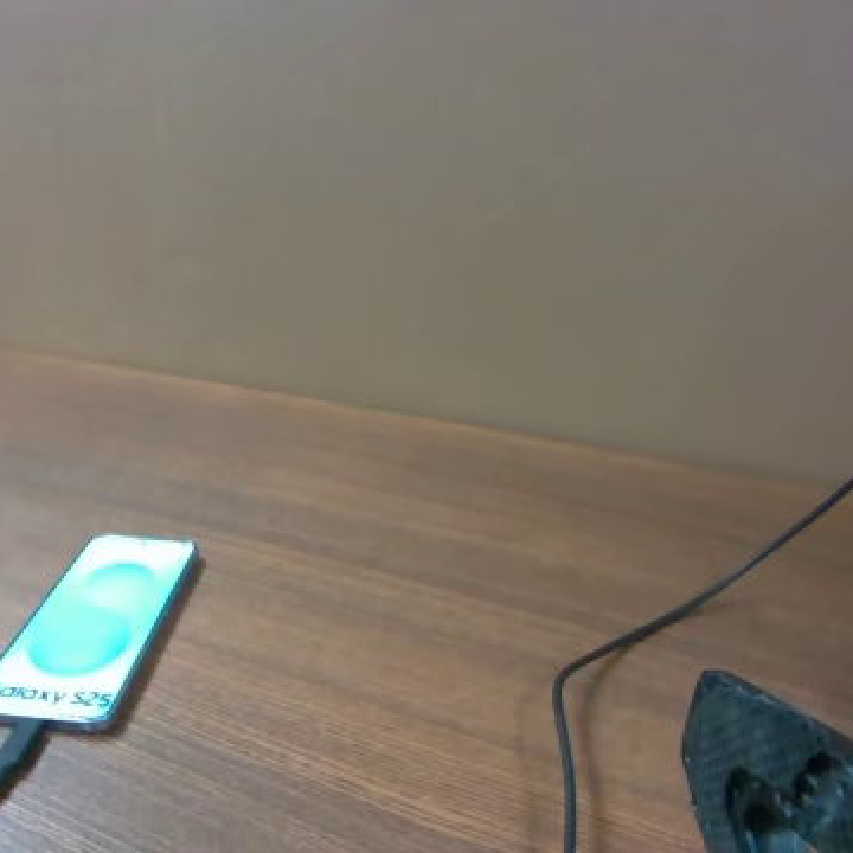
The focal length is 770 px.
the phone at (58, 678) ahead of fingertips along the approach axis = 0.204m.
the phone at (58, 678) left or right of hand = Left.
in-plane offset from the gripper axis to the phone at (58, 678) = Left by 0.123m, then down by 0.186m.
